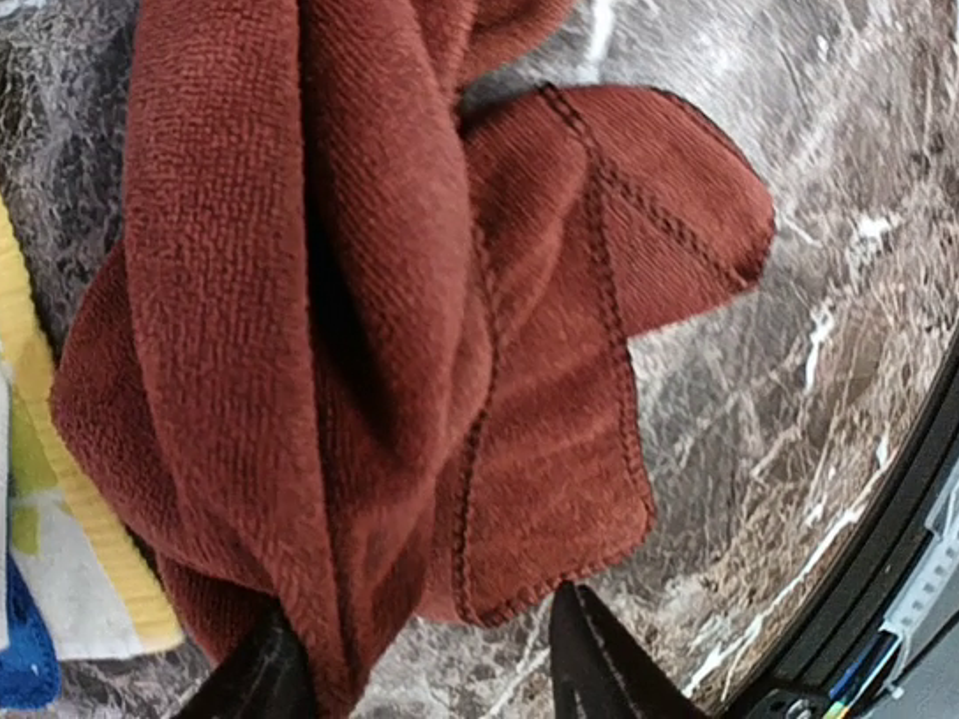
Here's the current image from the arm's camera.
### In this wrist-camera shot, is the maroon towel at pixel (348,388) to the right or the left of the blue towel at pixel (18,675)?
right

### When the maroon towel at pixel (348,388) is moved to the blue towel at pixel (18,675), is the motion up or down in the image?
down

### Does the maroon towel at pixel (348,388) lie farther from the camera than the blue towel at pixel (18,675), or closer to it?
closer

